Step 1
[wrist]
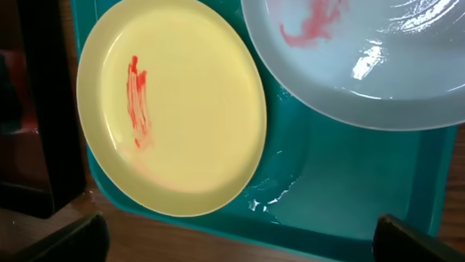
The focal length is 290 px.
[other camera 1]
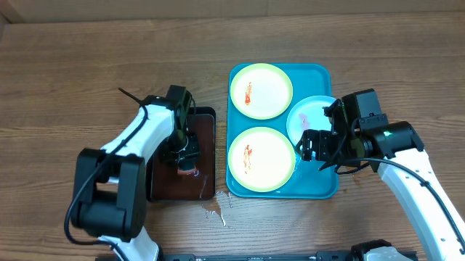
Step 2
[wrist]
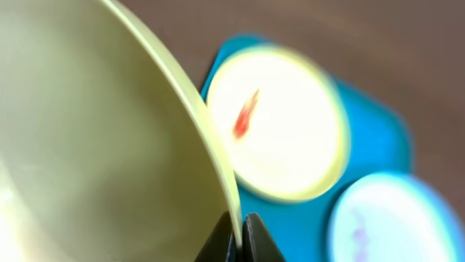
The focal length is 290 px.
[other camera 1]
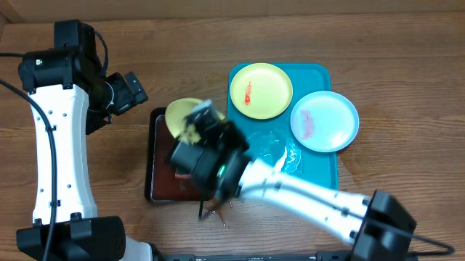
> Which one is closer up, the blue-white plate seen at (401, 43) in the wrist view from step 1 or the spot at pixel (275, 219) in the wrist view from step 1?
The blue-white plate seen at (401, 43) in the wrist view from step 1.
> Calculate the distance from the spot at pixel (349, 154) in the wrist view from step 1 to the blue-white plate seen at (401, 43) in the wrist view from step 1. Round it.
About 0.08 meters.
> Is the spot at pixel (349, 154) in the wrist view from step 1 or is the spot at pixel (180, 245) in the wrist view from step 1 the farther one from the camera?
The spot at pixel (180, 245) in the wrist view from step 1.
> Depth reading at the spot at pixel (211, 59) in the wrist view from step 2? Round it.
About 0.35 meters.
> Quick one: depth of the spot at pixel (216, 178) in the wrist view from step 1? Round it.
About 0.26 meters.
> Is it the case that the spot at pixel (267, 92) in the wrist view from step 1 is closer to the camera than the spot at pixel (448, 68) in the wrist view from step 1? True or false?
False.
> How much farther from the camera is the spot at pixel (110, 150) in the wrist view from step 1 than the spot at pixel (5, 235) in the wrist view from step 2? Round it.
0.17 meters.
